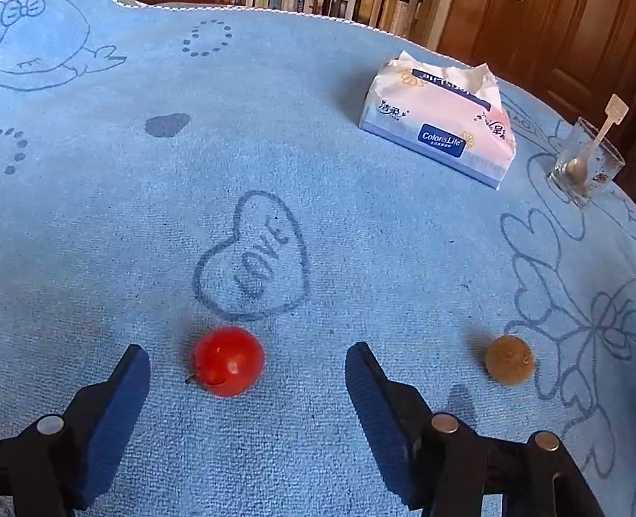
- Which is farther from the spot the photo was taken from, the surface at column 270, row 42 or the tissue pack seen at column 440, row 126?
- The surface at column 270, row 42
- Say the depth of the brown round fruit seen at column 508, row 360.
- 165 mm
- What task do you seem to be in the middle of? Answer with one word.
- Grasping
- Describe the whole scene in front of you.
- Your dark gripper fingers are over a blue cloth printed with darker line drawings, including a heart with the word LOVE, and a small round red fruit sits between the fingers. A small brown round item lies to the right, with a tissue pack and a clear glass holding a spoon-like utensil further back. Books and brown wooden panelling can be seen beyond the cloth.
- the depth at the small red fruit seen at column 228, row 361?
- 128 mm
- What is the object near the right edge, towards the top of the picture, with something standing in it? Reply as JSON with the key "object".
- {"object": "clear glass"}
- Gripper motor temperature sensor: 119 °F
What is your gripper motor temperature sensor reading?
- My gripper motor temperature sensor reads 119 °F.
